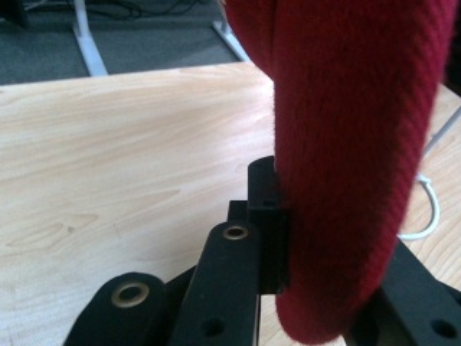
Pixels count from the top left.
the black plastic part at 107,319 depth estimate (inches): 2.4
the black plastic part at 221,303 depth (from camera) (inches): 2.5
